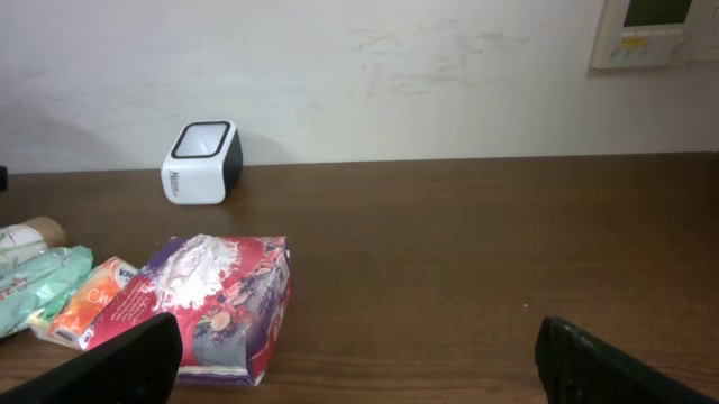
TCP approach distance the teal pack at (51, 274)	21 cm
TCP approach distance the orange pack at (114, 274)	18 cm
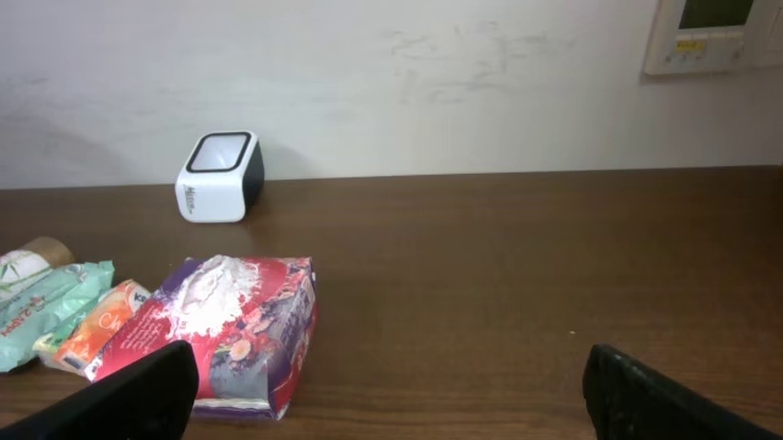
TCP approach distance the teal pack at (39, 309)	19 cm
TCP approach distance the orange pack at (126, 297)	19 cm
